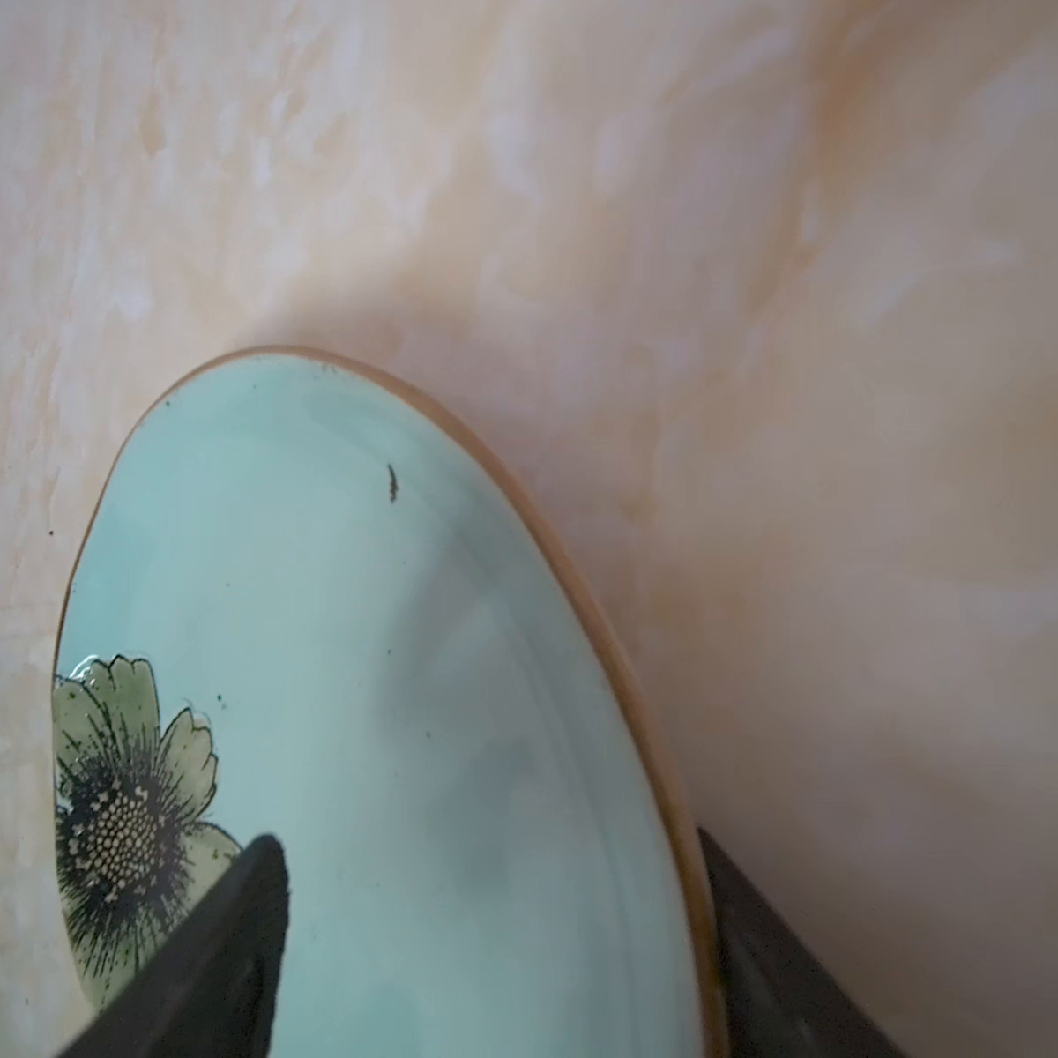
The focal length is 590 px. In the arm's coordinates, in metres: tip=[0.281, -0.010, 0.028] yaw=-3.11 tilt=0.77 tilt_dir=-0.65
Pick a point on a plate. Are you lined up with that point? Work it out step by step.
Plate: at (341, 666)
Going straight down, the gripper lands at: (506, 840)
Gap right in the image ≈ -0.042 m
Gap up in the image ≈ 0.023 m
Image right, in the arm's axes = (cos(yaw), sin(yaw)) = (cos(-3.11), sin(-3.11)) = (-1.000, -0.032)
Image up, in the arm's axes = (-sin(yaw), cos(yaw)) = (0.032, -1.000)
Move = gap right × image right + gap up × image up = -0.042 × (-1.000, -0.032) + 0.023 × (0.032, -1.000) = (0.043, -0.022) m
New position = tip + move = (0.281, -0.010) + (0.043, -0.022) = (0.324, -0.032) m
Length of the move = √(0.043² + (-0.022)²) = 0.048 m
Lined up (within 0.02 m)? 0.048 ≥ 0.02, so no
